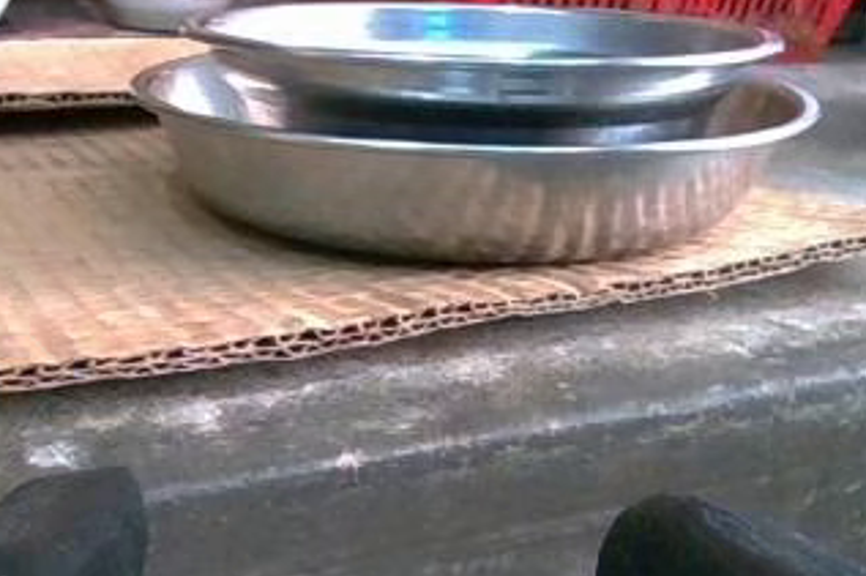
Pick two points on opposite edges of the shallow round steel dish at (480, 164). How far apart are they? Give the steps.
True size ~ 12.8 cm
Edge pixels: (176, 151), (757, 177)
Apparent size = sqrt((757 - 176)**2 + (177 - 151)**2) = 582 px
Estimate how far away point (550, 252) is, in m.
0.226
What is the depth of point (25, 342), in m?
0.182
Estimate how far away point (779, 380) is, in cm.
20.5
